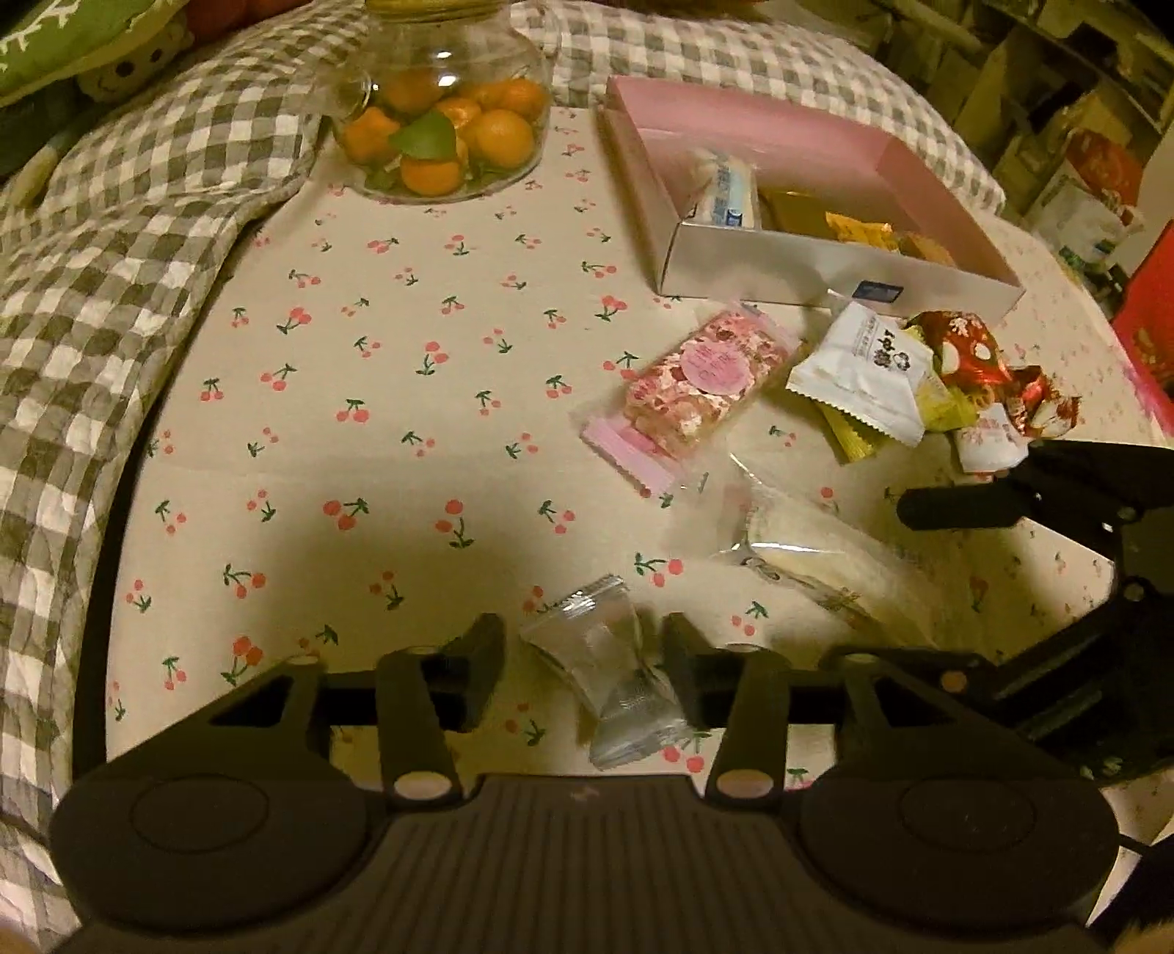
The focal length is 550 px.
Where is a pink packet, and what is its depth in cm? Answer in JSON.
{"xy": [679, 402], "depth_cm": 19.4}
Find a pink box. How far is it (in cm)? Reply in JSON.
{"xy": [862, 170], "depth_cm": 35.9}
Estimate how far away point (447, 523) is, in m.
0.189
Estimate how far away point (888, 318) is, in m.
0.270
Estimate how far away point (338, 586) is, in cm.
17.3
